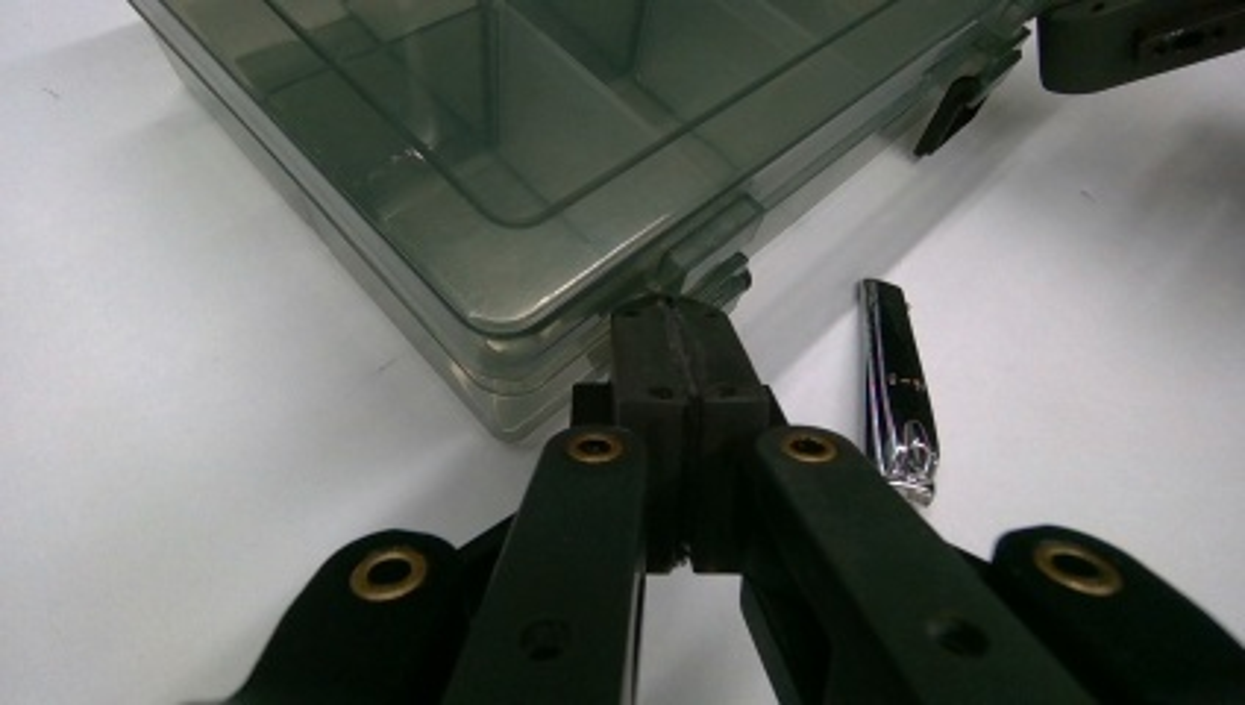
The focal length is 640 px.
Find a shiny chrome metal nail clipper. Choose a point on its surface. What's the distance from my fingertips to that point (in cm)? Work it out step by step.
Where the fingertips would meet: at (679, 364), depth ≈ 11.2 cm
Shiny chrome metal nail clipper: at (899, 433), depth ≈ 12.9 cm
Forward = object depth - fingertip depth = 12.9 - 11.2 = 1.7 cm
Right of the fingertips ≈ 4.6 cm
Down from the fingertips ≈ 1.4 cm
Total distance = √(forward² + right² + down²) = √(1.7² + 4.6² + 1.4²) = 5.1 cm
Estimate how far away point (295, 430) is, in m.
0.122
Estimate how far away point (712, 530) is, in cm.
8.4
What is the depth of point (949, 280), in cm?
16.5
